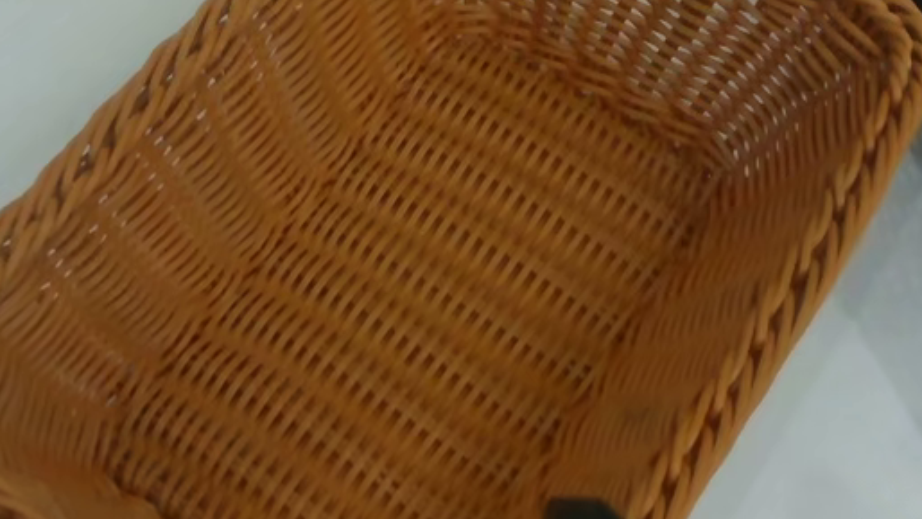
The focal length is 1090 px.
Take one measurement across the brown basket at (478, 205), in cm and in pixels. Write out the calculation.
Actual size ≈ 24.0 cm
Edge pixels: (181, 31), (692, 502)
Size in pixels = √((692 − 181)² + (502 − 31)²) = 695 px
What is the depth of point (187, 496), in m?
0.41
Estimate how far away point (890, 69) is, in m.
0.37
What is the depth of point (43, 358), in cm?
39.9
